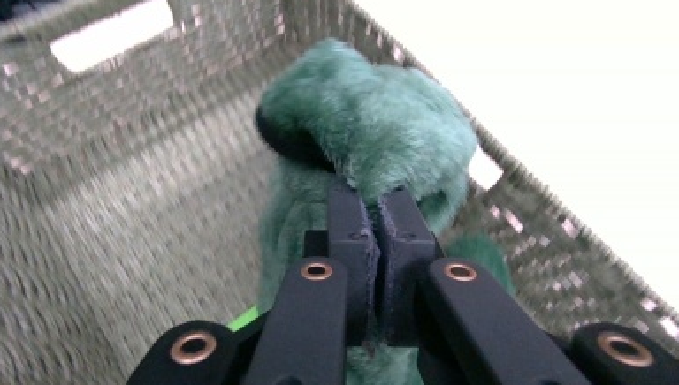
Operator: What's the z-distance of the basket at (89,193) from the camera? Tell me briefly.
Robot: Relative to the camera, the basket at (89,193) sits at a depth of 0.303 m.
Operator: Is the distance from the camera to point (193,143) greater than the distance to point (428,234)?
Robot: yep
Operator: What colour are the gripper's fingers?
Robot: Black or dark grey
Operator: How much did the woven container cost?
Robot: I can't tell its price from the photo.
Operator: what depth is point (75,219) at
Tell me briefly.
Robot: In camera coordinates, point (75,219) has a depth of 0.295 m.
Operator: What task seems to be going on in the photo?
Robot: A gripper seems to be picking up or putting down a soft, fuzzy item in a woven basket.
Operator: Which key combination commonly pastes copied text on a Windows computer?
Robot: Ctrl+V
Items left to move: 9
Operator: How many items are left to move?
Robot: There are 9 items left to move.
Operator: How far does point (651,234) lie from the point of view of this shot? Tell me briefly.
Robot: In this image, the depth of point (651,234) is roughly 0.307 m.
